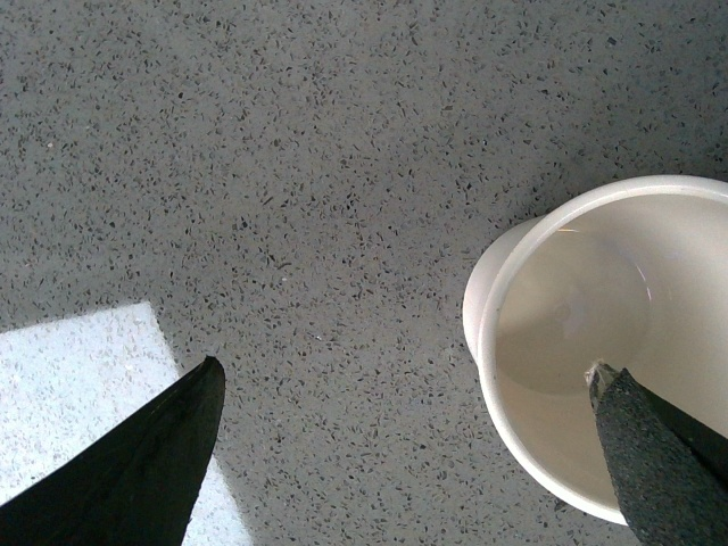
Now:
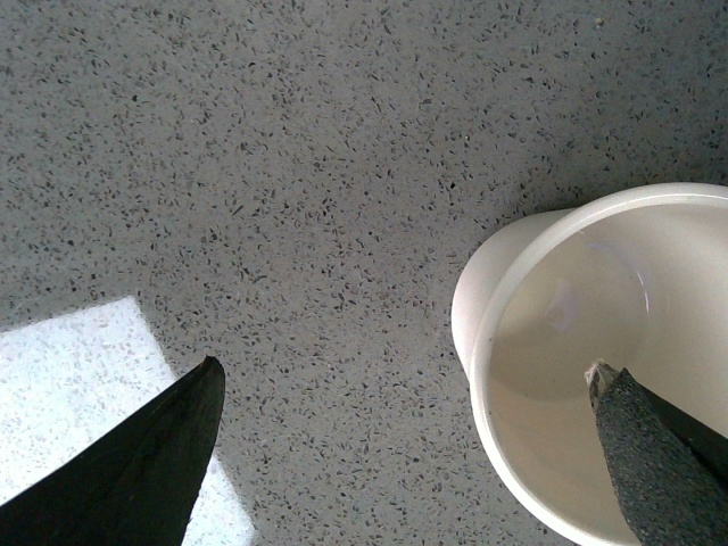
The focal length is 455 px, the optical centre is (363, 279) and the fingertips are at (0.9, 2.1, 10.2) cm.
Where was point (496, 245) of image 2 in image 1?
[504, 240]
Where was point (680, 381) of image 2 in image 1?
[682, 380]
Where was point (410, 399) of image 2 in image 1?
[419, 387]
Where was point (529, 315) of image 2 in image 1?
[536, 312]
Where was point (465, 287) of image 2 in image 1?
[475, 280]
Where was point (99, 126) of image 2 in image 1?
[147, 119]
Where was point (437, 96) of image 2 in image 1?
[458, 103]
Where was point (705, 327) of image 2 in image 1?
[706, 325]
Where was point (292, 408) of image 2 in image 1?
[307, 391]
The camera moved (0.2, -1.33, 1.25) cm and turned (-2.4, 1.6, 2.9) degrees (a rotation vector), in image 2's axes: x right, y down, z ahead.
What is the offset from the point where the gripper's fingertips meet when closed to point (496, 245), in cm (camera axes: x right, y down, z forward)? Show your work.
Same point in image 1: (504, 240)
Lens distortion: small
Without the rotation = (504, 240) rotated by (2.4, -1.6, -2.9) degrees = (488, 214)
Disparity in y = 214 − 245 = -31 px
Pixels from centre = 214 − 279 = -65 px
Depth = (focal length × move down − pixels from centre × move ahead) / disparity = (455 × (-1.33) − (-65) × 1.25) / (-31) = (-605.15 − (-81.25)) / (-31) = -523.9 / (-31) = 16.9 cm
Right of the camera = (x − centre x) × depth / focal length = (496 − 363) × 16.9 / 455 = 4.9 cm
Down from the camera = (y − centre y) × depth / focal length = (245 − 279) × 16.9 / 455 = -1.3 cm
From the fingertips = (right, down, depth) − fingertips = (4.9, -1.3, 16.9) − (0.9, 2.1, 10.2) = (4.0, -3.4, 6.7) cm
If I closed now, would that point be between the fingertips? no
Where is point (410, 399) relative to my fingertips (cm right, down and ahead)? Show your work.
Same point in image 1: (419, 387)
Lens distortion: small
Without the rotation = (419, 387) rotated by (2.4, -1.6, -2.9) degrees = (411, 364)
Disparity in y = 364 − 399 = -35 px
Pixels from centre = 364 − 279 = 85 px
Depth = (focal length × move down − pixels from centre × move ahead) / disparity = (455 × (-1.33) − 85 × 1.25) / (-35) = (-605.15 − 106.25) / (-35) = -711.4 / (-35) = 20.3 cm
Right of the camera = (x − centre x) × depth / focal length = (410 − 363) × 20.3 / 455 = 2.1 cm
Down from the camera = (y − centre y) × depth / focal length = (399 − 279) × 20.3 / 455 = 5.4 cm
From the fingertips = (right, down, depth) − fingertips = (2.1, 5.4, 20.3) − (0.9, 2.1, 10.2) = (1.2, 3.3, 10.1) cm
If I closed now, would that point be between the fingertips? no
